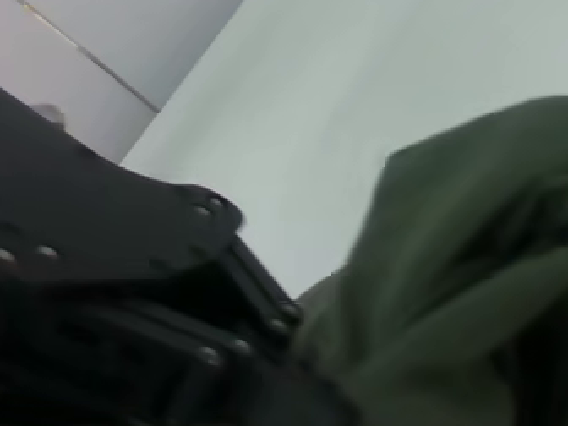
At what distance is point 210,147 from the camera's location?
0.792m

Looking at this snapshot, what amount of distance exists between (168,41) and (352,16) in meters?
0.300

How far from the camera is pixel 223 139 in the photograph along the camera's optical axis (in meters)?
0.784

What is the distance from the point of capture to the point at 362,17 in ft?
2.394

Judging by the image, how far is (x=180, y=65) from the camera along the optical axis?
1.009 m

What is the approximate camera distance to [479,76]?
1.833 feet

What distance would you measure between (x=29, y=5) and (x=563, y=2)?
559 millimetres

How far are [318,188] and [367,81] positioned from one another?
88 mm

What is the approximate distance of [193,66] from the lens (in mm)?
1015

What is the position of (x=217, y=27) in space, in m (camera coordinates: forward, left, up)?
(1.018, 0.066, 0.183)

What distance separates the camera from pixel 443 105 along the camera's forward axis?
1.864 feet

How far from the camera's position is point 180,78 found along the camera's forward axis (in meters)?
1.012

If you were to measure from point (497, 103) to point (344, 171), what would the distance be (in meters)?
0.116

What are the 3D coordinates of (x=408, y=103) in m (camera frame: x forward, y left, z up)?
(0.600, -0.073, 0.064)

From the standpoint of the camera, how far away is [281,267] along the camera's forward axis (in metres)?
0.592

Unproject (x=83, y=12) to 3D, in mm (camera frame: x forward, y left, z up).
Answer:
(963, 183, 185)
